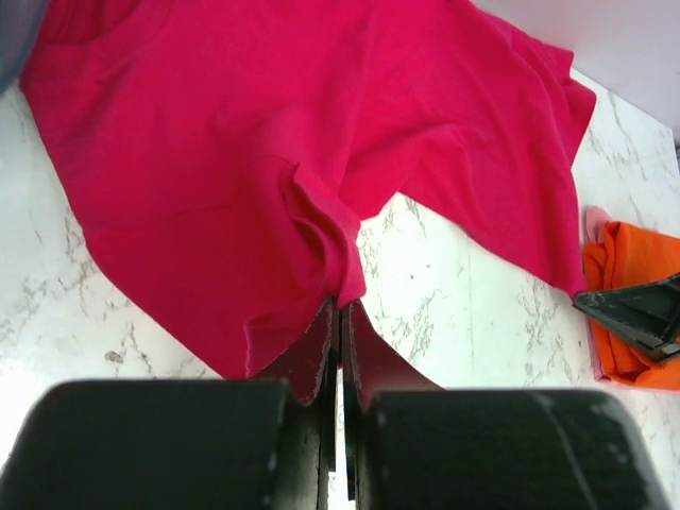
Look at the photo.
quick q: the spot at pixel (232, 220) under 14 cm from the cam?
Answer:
nope
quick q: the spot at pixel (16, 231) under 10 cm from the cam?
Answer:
nope
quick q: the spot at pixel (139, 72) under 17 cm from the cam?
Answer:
nope
